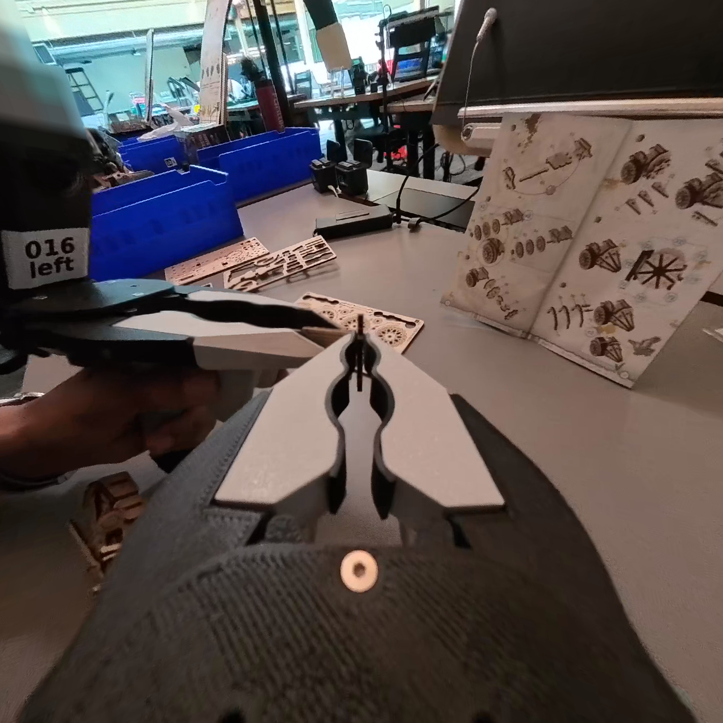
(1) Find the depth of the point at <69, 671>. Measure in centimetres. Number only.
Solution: 4.3
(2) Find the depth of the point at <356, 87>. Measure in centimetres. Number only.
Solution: 213.6
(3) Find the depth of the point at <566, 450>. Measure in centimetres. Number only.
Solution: 20.2
